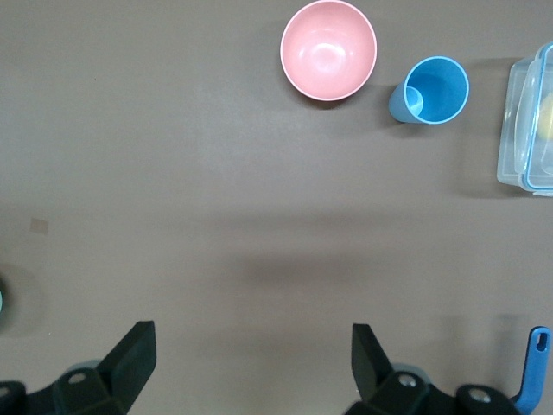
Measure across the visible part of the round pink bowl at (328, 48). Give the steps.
Physical size: about 13.4 cm
Opposite edges: (280, 51), (376, 51)
Apparent size = 376 - 280 = 96 px
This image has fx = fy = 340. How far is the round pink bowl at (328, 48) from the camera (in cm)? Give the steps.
Distance = focal length * physical size / apparent size = 340 * 13.4 / 96 = 47.5 cm
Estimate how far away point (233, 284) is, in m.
0.566
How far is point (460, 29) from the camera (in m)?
0.507
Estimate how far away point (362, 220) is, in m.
0.549
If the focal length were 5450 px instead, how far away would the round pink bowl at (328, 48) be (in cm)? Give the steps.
Distance = focal length * physical size / apparent size = 5450 * 13.4 / 96 = 760.7 cm
